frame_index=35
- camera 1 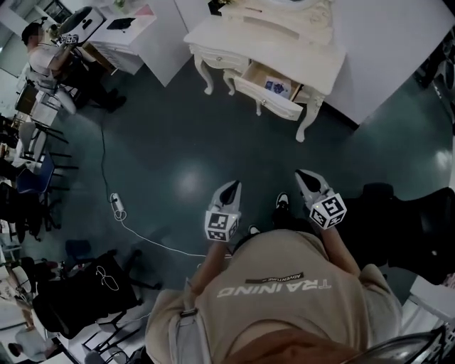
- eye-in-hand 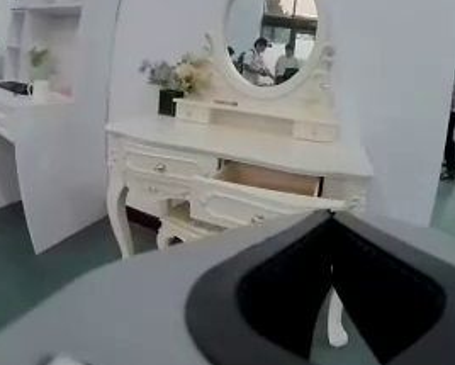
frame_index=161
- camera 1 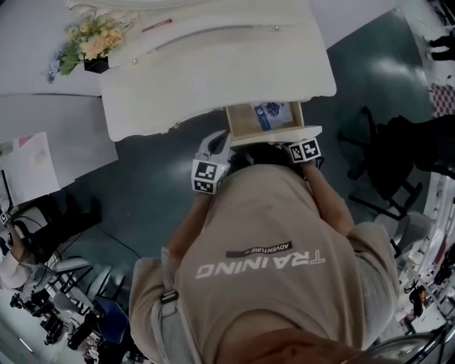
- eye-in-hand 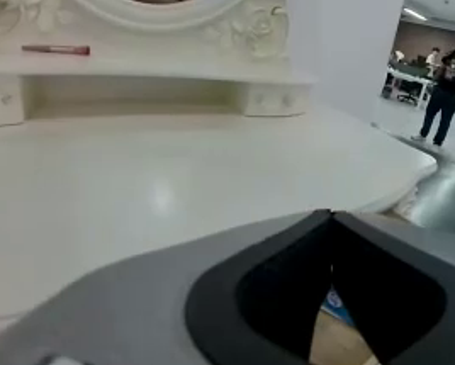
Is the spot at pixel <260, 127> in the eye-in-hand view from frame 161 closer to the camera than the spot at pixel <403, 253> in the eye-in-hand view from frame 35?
no
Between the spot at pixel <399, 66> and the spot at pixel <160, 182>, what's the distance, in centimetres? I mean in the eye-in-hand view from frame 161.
498 centimeters
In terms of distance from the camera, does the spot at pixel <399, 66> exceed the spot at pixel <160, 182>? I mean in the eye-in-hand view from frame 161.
yes
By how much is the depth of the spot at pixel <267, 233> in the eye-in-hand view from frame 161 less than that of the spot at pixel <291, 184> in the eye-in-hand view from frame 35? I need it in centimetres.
83 centimeters
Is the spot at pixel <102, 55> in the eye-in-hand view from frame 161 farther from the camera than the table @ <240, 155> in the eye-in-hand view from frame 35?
no
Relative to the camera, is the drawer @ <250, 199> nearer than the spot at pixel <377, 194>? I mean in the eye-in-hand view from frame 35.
yes
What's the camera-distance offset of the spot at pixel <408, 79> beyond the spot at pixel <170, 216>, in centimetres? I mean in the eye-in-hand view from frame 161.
321 centimeters
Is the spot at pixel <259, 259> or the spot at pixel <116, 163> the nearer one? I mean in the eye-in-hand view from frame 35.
the spot at pixel <259, 259>
